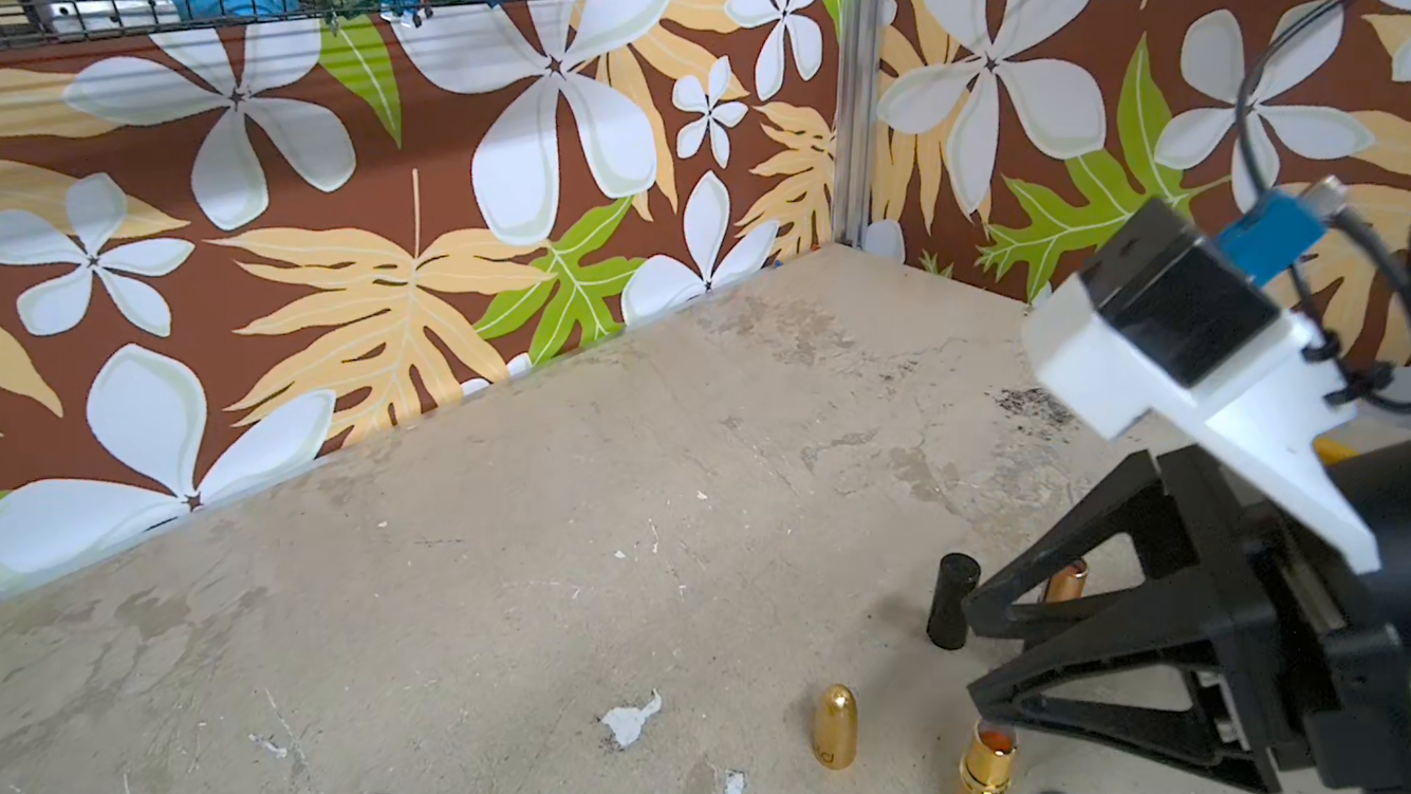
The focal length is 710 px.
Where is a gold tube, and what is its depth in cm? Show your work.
Location: (837, 701)
Endpoints: (834, 684), (834, 769)
Size in the image = 769 - 684 = 85 px
Actual size ~ 4.0 cm
Distance = focal length * actual size / size in the image = 710 * 4.0 / 85 = 33.4 cm
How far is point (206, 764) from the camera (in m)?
0.34
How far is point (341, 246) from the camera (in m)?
0.53
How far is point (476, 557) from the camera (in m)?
0.44
